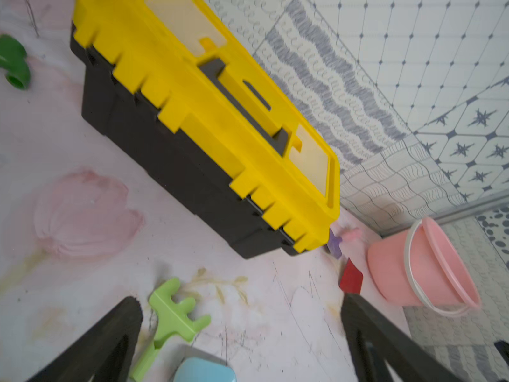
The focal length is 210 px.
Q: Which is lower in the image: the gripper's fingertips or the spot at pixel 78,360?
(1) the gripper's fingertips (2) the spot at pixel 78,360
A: (2)
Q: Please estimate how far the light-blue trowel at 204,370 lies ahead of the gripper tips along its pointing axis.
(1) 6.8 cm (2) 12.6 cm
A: (1)
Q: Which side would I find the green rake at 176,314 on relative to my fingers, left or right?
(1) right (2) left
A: (2)
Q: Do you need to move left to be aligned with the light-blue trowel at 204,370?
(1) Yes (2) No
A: (1)
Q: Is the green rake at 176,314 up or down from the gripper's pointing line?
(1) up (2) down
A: (2)
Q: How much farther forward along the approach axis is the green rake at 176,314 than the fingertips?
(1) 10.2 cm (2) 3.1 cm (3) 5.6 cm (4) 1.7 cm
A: (1)
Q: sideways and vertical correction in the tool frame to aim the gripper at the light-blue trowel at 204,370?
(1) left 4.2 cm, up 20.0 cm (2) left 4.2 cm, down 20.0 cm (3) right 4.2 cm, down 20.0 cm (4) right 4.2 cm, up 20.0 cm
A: (2)
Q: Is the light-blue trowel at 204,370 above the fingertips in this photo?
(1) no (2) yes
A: (1)
